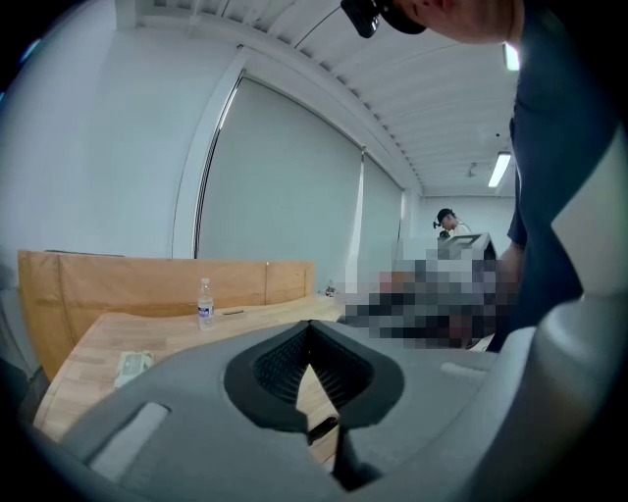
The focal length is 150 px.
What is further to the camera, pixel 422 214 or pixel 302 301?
pixel 422 214

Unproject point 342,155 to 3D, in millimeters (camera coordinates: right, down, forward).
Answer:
(397, -1218, 1718)

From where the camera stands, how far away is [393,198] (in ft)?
9.781

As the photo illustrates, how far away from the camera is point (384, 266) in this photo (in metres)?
2.920

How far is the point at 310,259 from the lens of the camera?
5.061 feet

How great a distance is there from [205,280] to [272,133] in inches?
50.03

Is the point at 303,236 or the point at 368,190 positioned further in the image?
the point at 368,190

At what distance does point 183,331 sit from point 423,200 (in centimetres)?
557.1

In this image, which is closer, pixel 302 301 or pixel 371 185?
pixel 302 301

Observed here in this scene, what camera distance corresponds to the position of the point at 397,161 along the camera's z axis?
8.090 ft

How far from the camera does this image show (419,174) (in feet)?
9.851

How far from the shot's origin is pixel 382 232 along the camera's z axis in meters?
2.677

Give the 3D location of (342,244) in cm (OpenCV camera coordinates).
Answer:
(39.5, -5.6, 188.7)

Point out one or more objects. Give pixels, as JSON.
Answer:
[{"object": "water bottle", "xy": [203, 302]}, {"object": "green packet", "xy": [130, 367]}]

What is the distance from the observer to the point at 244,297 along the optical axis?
0.847 m

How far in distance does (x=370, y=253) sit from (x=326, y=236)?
1149mm

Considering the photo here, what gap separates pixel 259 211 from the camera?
1116 mm

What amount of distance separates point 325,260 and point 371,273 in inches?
50.54
